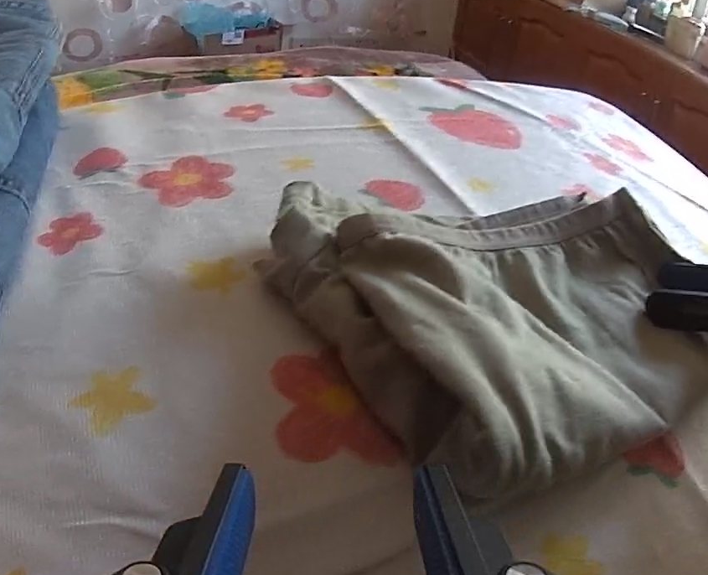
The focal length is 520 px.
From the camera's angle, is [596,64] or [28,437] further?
[596,64]

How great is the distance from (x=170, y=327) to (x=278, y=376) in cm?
5.0

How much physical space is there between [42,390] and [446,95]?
15.26 inches

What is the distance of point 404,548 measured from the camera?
13.9cm

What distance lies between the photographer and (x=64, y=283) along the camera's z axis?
20.8 cm

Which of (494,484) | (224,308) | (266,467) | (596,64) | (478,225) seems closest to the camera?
(494,484)

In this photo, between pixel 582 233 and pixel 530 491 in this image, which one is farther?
pixel 582 233

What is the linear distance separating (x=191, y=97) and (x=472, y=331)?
0.311 metres

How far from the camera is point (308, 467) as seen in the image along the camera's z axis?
0.157 metres

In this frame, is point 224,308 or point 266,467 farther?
point 224,308

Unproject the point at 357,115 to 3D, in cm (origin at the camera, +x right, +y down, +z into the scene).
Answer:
(0.3, -12.7, 36.7)

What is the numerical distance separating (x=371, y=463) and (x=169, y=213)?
0.167m

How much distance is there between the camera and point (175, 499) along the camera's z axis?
0.142 meters

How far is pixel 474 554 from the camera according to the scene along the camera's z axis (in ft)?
0.250

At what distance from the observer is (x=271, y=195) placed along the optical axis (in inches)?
10.72

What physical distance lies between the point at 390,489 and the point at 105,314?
133 millimetres

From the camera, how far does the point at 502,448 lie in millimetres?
134

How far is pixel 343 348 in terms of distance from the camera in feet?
0.607

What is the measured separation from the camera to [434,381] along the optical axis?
0.160 metres

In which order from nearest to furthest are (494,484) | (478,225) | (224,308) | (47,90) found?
(494,484) → (224,308) → (478,225) → (47,90)

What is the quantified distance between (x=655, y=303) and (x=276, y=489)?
188 millimetres

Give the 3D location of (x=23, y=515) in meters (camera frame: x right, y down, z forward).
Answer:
(-0.105, 0.069, 0.127)

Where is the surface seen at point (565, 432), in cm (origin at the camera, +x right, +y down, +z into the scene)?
(6.8, 4.4, 15.0)
